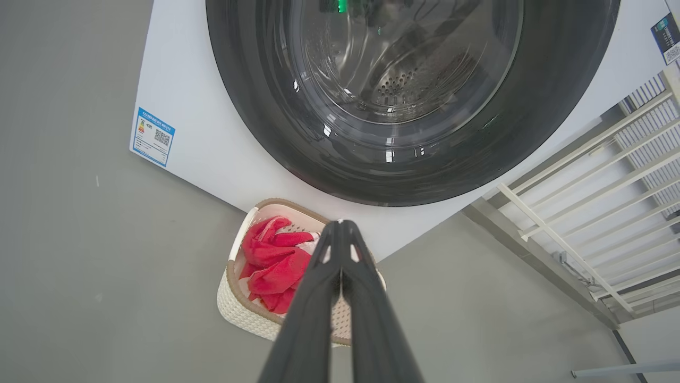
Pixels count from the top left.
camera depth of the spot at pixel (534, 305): 144.3 cm
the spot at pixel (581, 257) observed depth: 176.2 cm
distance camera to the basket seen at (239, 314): 40.3 cm
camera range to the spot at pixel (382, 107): 43.6 cm
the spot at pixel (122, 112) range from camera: 59.0 cm
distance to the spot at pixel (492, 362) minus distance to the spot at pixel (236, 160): 39.2 cm
